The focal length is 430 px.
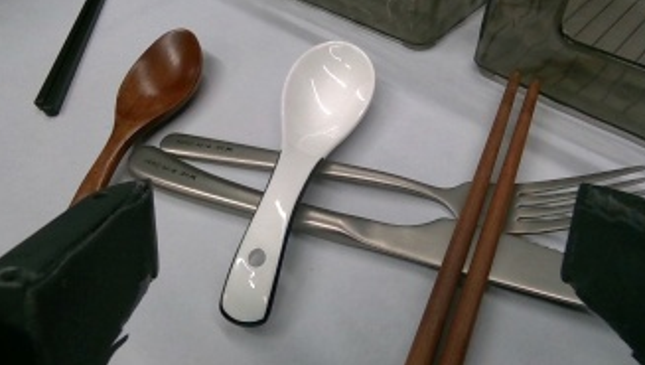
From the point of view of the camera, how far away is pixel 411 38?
22.6cm

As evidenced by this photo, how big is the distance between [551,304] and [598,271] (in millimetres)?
66

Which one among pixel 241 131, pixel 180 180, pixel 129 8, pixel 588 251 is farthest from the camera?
pixel 129 8

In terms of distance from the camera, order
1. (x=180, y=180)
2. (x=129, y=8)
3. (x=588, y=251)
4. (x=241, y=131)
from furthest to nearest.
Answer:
1. (x=129, y=8)
2. (x=241, y=131)
3. (x=180, y=180)
4. (x=588, y=251)

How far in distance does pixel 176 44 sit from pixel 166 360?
15.7 centimetres

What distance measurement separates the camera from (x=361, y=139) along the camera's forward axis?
0.630ft

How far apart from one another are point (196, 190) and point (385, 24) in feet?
0.453

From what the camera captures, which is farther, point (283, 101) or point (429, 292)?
point (283, 101)

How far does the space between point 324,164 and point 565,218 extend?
9.1 centimetres

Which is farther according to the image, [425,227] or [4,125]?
[4,125]

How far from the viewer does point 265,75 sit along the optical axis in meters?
0.228

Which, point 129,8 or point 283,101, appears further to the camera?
point 129,8

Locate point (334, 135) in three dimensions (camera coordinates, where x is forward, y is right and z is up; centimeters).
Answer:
(17.9, 0.5, 2.0)

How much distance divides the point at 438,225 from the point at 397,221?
15mm

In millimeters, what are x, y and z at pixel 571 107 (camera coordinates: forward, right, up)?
(188, 109, 33)

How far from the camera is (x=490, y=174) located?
0.164 m

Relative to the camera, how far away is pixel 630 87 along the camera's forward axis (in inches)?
6.52

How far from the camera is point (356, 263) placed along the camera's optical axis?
6.07 inches

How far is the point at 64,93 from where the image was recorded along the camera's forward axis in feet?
0.764

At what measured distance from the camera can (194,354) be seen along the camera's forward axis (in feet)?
0.453

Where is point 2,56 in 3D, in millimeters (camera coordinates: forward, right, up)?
(270, -208, 82)

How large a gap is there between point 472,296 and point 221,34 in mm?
208

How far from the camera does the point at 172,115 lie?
0.215m
